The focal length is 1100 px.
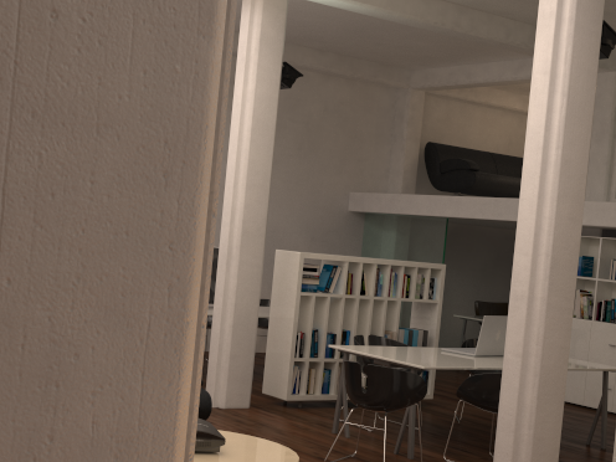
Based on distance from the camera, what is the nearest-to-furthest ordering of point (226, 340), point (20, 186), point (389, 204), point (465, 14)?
1. point (20, 186)
2. point (226, 340)
3. point (465, 14)
4. point (389, 204)

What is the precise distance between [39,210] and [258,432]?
33.9 ft

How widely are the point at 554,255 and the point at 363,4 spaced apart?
5.76m

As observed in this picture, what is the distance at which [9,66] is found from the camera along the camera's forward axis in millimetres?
1406

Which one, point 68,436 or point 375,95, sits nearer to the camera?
point 68,436

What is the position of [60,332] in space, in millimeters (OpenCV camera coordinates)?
(-329, 135, 1462)

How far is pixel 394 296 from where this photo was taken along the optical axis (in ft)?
46.5

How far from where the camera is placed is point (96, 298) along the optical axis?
4.89ft

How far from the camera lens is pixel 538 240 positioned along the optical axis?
9.01 metres

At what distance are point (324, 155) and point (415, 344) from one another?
245 inches

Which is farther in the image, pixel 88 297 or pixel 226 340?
pixel 226 340

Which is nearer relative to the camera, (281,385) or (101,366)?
(101,366)

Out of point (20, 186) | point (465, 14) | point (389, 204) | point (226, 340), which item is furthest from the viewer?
point (389, 204)

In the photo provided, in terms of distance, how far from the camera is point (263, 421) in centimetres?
1224

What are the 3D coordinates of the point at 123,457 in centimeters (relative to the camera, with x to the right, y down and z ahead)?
(-26, 32, 152)

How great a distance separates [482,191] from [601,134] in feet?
12.4

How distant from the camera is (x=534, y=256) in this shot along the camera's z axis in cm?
900

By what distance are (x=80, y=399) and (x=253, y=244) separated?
37.6ft

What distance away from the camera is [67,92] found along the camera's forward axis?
1.45 metres

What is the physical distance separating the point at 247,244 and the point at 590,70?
5.08 meters

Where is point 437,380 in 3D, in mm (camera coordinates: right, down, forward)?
(2078, 2398, 17575)

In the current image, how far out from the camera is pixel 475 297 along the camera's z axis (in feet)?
72.5

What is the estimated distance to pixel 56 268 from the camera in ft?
4.77
